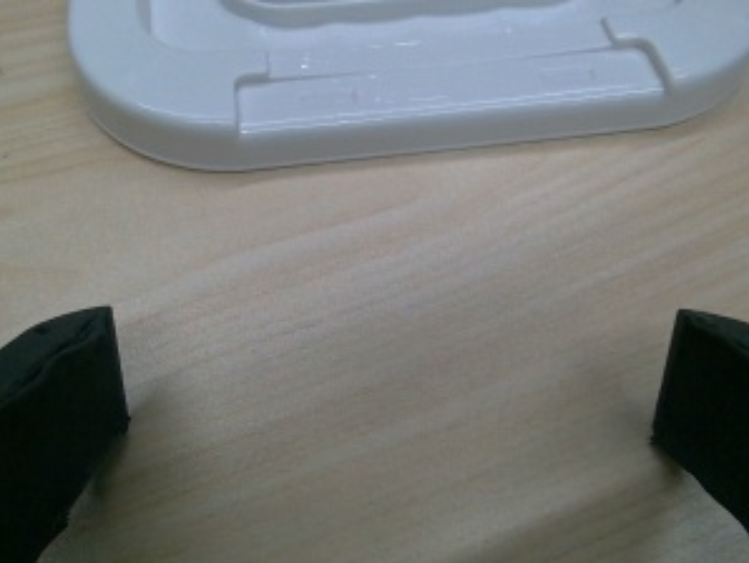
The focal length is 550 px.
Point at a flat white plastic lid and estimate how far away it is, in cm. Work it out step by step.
Position in the image: (413, 96)
Edge pixels: (84, 85), (737, 85)
Size in the image = 737 - 84 = 653 px
Physical size: about 14.6 cm
Depth = focal length * physical size / size in the image = 550 * 14.6 / 653 = 12.3 cm
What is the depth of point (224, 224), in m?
0.115
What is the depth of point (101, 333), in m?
0.079
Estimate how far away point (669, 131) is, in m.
0.126
